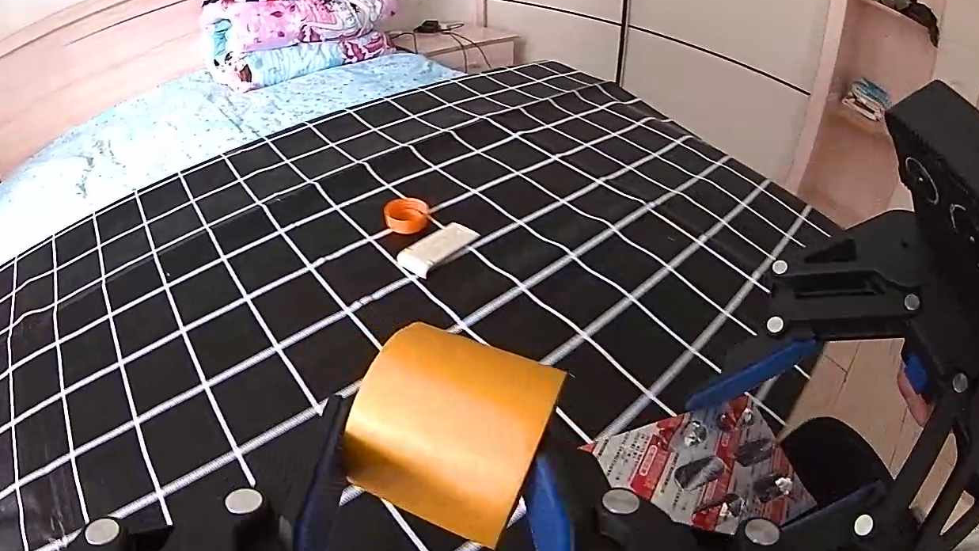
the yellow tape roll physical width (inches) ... 1.5
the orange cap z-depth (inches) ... 13.9
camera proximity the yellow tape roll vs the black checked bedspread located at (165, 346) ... yellow tape roll
